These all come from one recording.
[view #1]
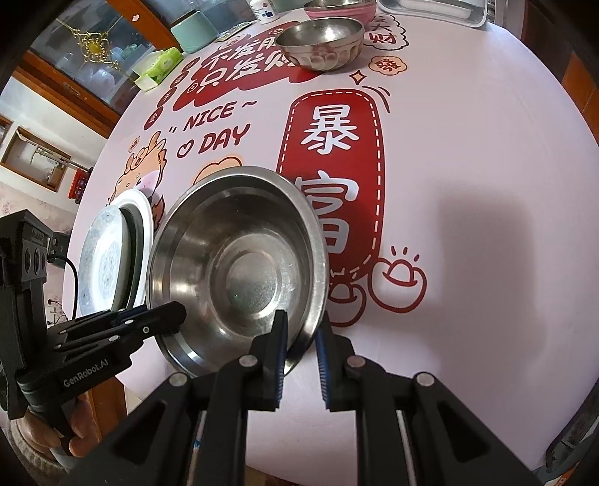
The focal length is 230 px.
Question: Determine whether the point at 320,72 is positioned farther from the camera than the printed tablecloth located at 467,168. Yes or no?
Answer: Yes

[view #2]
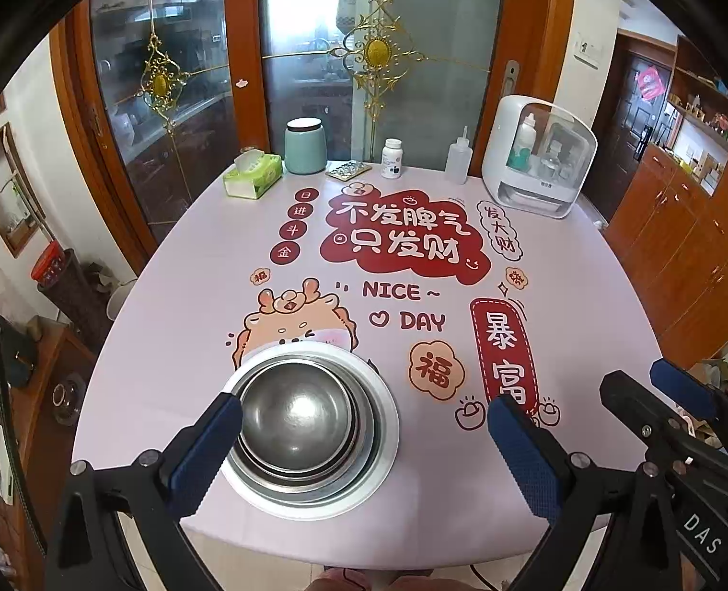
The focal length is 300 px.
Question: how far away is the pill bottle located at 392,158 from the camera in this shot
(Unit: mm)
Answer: 677 mm

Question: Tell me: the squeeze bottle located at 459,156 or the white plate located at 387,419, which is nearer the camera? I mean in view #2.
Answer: The white plate

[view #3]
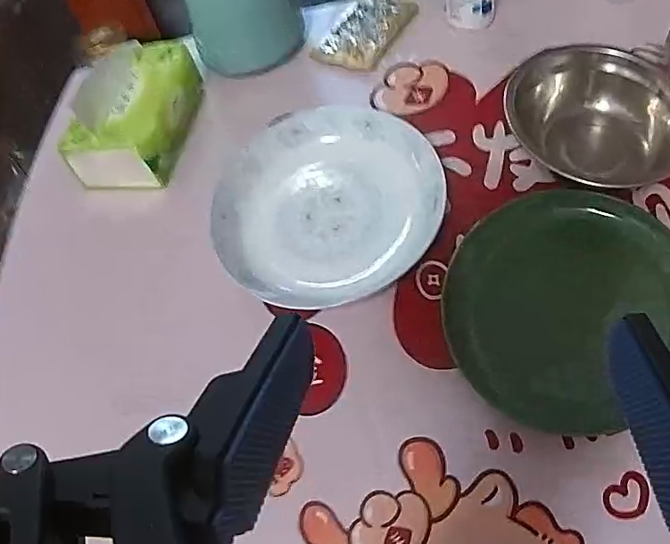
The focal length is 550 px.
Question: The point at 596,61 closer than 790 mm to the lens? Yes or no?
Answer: Yes

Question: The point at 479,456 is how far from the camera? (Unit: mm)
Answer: 314 mm

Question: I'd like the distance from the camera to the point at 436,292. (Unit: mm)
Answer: 373 mm

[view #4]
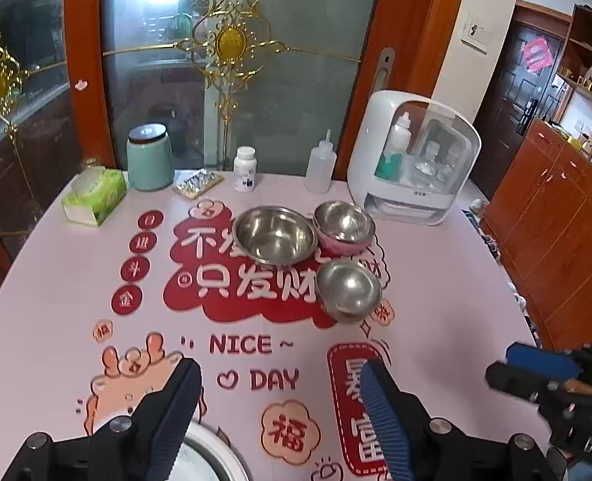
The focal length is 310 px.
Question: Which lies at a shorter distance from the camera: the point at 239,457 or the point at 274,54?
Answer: The point at 239,457

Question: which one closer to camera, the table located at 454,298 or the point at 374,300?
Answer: The point at 374,300

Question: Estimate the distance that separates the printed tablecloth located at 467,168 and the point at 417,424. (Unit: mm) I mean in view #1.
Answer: 195 mm

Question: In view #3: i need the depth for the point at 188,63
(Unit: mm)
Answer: 488 mm

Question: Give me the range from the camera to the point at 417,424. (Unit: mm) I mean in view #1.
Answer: 51 mm

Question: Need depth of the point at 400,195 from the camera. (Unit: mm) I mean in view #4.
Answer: 652 mm

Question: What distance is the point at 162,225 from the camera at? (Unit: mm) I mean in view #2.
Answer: 1060 mm

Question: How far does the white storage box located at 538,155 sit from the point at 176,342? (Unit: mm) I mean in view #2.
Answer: 867 mm

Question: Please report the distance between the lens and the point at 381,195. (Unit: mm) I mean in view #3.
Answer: 411 mm

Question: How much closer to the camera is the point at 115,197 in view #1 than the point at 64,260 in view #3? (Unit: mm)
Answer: 154 mm

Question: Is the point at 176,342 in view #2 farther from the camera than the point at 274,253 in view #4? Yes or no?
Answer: No

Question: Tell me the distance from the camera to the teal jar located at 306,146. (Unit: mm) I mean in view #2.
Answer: 662 mm

